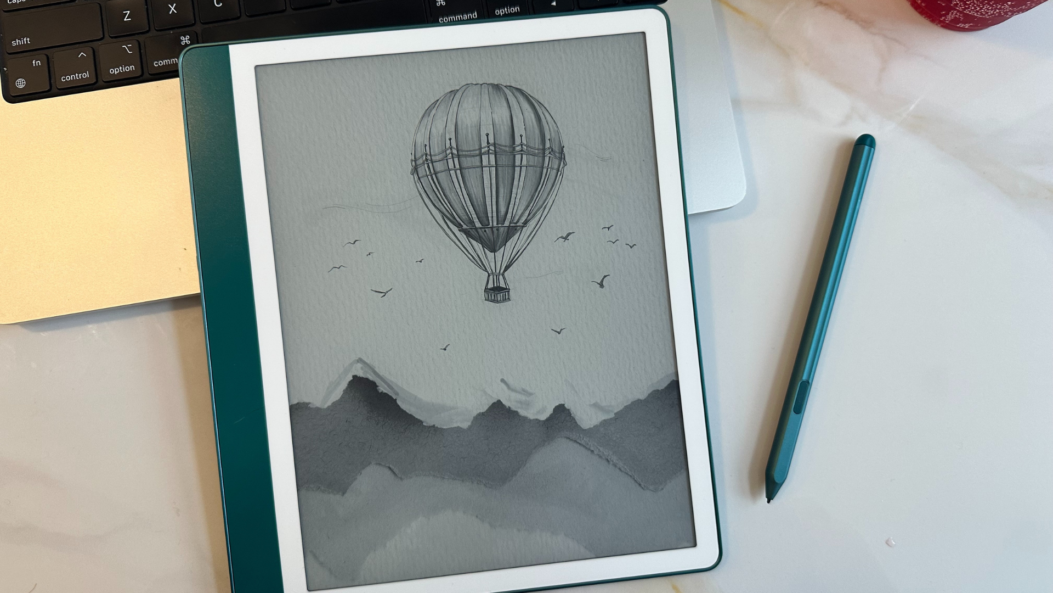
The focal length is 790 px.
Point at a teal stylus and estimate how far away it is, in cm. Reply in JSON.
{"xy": [818, 318], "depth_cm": 33.4}
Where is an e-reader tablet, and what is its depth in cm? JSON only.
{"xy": [451, 307], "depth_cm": 31.3}
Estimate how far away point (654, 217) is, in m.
0.318
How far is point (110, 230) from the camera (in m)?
0.322
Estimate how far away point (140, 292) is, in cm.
32.1
